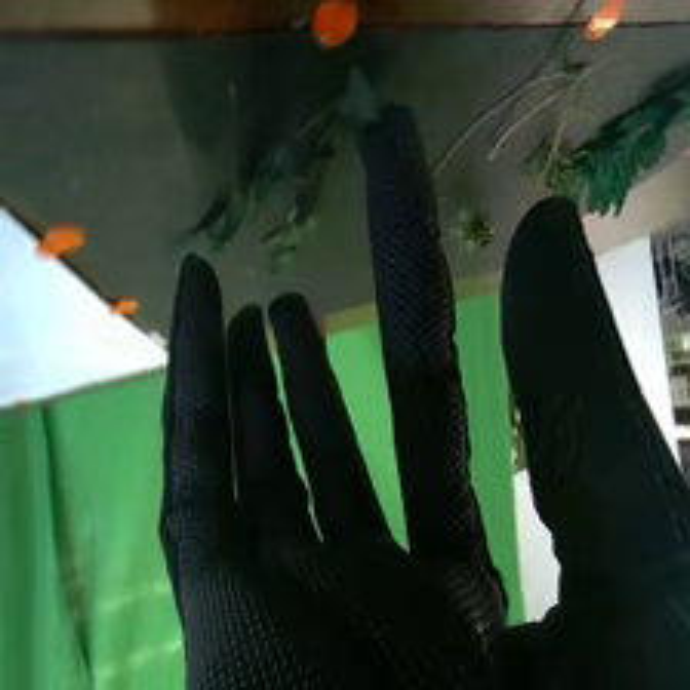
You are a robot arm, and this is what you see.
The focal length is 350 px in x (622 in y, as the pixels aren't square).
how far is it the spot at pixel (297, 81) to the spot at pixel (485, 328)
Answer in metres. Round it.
That's roughly 1.47 metres.
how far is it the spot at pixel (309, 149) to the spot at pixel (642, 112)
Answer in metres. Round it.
That's roughly 0.19 metres.
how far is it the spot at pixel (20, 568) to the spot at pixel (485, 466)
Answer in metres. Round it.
That's roughly 1.65 metres.
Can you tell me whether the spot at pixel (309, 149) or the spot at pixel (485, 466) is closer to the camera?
The spot at pixel (309, 149) is in front.
